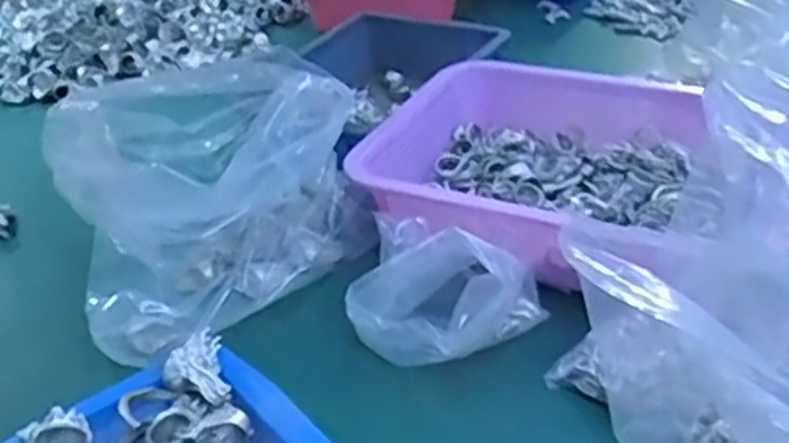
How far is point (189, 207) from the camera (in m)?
0.58
